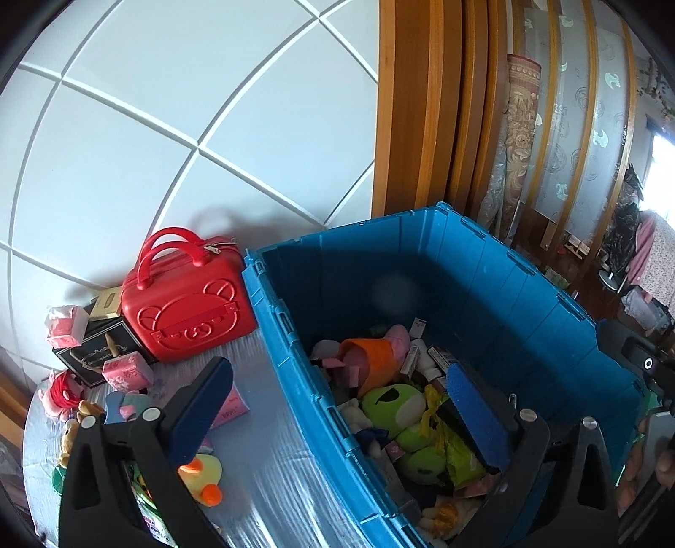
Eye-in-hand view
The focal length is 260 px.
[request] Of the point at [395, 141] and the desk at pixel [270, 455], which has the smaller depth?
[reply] the desk at pixel [270, 455]
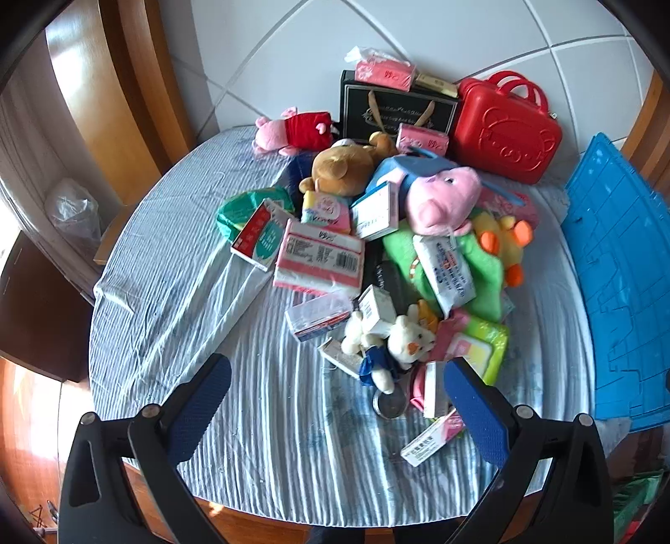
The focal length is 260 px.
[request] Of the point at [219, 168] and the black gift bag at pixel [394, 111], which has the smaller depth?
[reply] the black gift bag at pixel [394, 111]
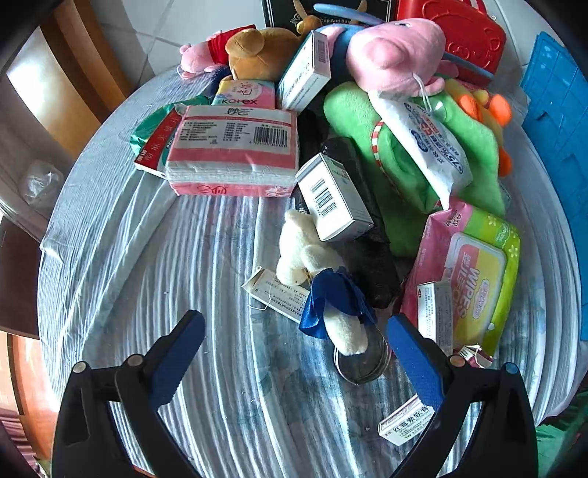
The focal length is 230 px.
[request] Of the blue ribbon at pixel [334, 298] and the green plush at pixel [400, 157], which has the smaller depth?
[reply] the blue ribbon
